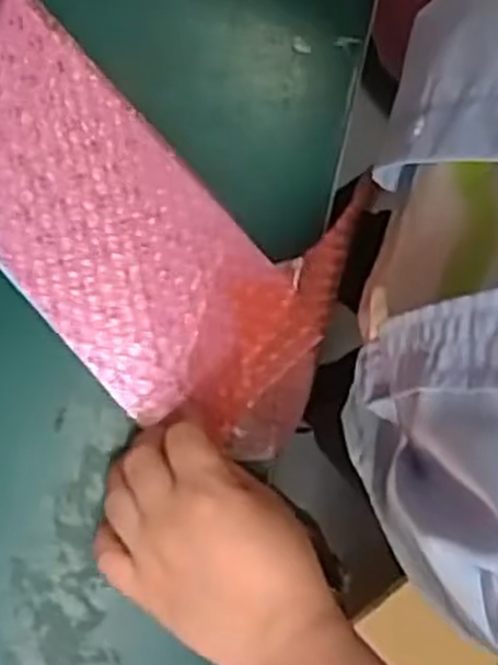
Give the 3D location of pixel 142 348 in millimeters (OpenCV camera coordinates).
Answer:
(-62, 8, 472)

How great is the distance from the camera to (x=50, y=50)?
1.501 ft

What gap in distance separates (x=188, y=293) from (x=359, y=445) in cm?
18.7

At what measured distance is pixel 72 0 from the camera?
1.558 feet

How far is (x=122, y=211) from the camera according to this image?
18.34 inches

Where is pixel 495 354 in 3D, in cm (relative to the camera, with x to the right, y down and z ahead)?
(7.0, 0.4, 24.6)

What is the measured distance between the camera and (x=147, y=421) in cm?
47.1

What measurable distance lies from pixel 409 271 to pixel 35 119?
24.7 cm

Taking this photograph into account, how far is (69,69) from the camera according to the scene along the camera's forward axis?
46.0 centimetres

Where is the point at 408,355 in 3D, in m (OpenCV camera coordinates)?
(0.056, 0.006, 0.301)

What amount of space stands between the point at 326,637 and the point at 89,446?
0.165 meters

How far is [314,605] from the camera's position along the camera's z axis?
0.395m

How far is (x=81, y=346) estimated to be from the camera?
0.467 meters

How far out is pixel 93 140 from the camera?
0.464 meters

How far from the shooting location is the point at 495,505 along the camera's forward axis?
0.748 feet

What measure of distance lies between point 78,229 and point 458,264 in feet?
0.778

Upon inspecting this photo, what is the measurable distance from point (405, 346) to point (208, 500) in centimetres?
14.1
